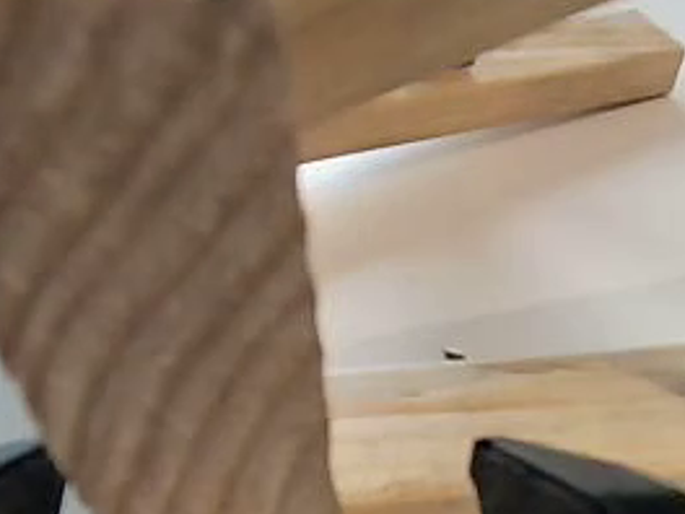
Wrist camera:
Does the gap between the lens and pixel x=369, y=180 exceed 0.5 m?

no

So which is further, pixel x=112, y=385 or pixel x=419, y=208?

pixel x=419, y=208

Can you tell how far pixel x=89, y=491 is from the camera?

approximately 0.070 m

How much is the distance from pixel x=419, y=208 to pixel x=369, y=180?

approximately 0.023 m

Guess how far pixel x=304, y=279 is from the lens.

approximately 0.067 m

Tell me the distance from the camera to pixel x=478, y=198.

approximately 0.264 m

